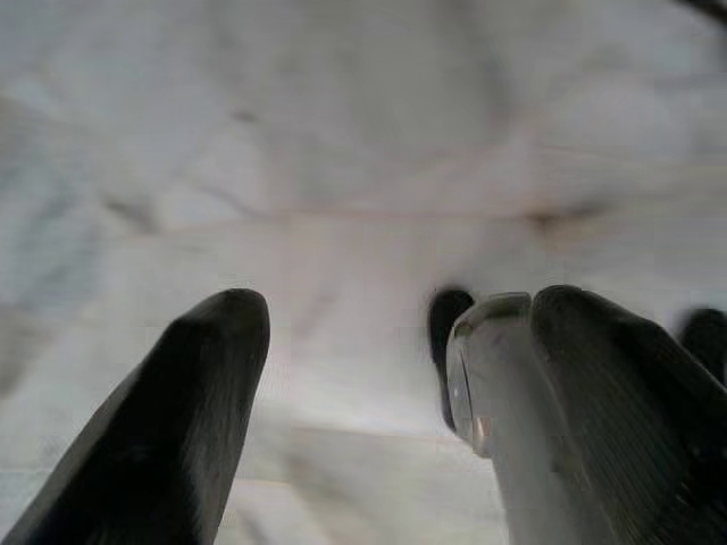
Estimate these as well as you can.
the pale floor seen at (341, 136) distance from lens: 72.8 centimeters
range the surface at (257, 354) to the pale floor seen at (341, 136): 67.5 centimeters
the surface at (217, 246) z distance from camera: 74.6 centimeters
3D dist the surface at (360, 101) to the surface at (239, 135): 20.6 centimeters
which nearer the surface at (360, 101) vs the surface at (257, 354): the surface at (257, 354)
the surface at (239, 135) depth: 75.0 centimeters
